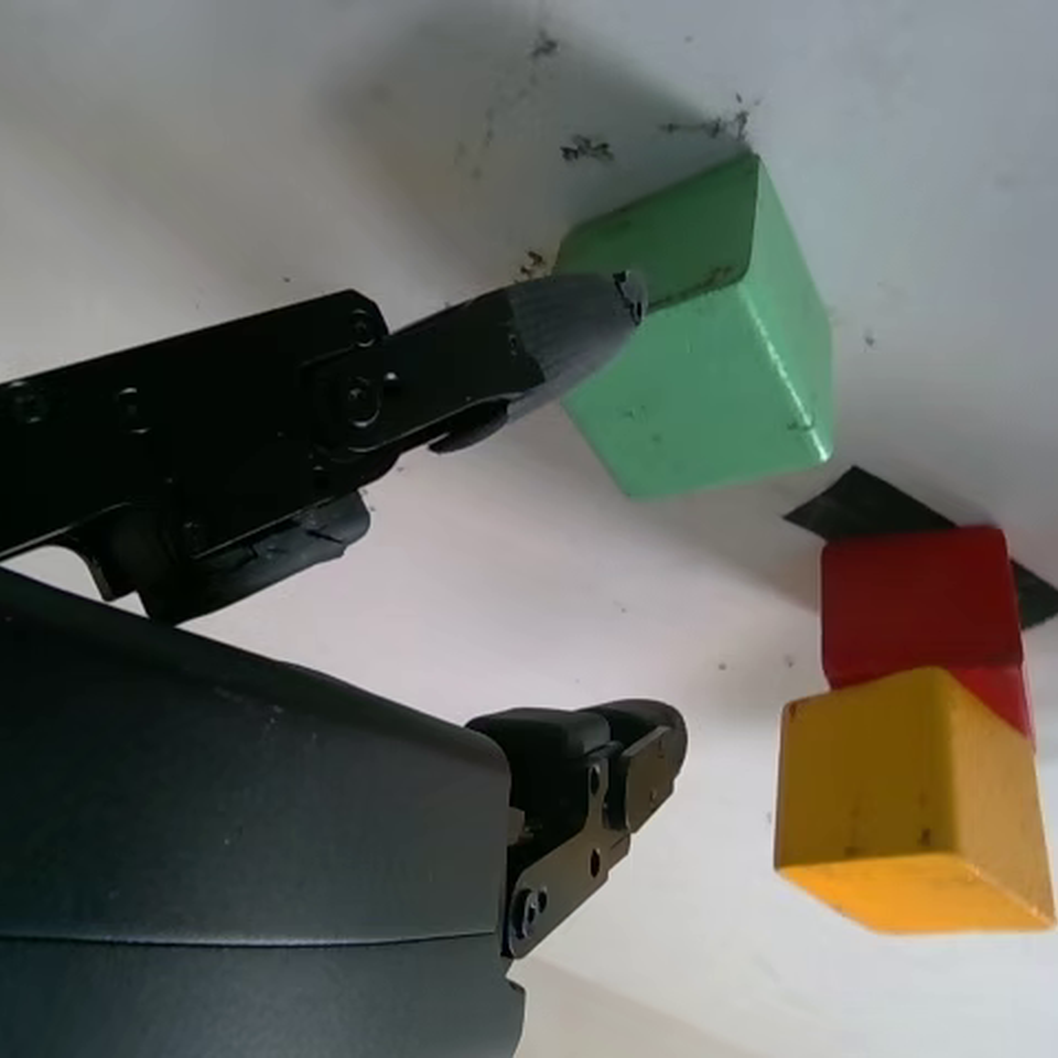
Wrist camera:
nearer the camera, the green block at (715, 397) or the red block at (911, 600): green block
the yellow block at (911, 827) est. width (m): 0.065
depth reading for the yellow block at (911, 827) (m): 0.197
